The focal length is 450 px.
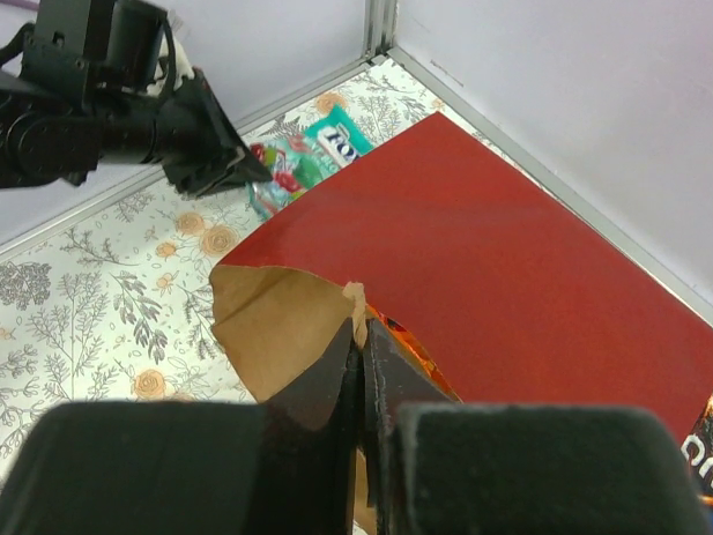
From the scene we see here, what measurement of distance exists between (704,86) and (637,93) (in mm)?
56

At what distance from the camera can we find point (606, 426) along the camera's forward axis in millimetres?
33

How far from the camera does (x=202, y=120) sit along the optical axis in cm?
38.7

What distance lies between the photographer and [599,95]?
457 mm

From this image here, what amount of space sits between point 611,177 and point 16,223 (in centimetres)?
65.8

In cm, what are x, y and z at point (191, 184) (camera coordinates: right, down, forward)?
(-15.2, -7.6, 41.7)

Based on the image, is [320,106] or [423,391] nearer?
[423,391]

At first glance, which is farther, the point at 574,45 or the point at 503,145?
the point at 503,145

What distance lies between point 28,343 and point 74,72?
0.279 metres

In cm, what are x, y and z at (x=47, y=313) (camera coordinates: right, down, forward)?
(-30.0, 4.5, 44.0)

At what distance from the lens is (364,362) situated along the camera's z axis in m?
0.104

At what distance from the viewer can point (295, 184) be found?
0.491m

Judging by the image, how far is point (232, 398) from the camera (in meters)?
0.411

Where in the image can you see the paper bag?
(476,254)

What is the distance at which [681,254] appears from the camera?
19.10 inches

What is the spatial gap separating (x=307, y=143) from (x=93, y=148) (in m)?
0.270

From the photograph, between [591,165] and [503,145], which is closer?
[591,165]

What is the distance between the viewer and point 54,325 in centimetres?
43.5
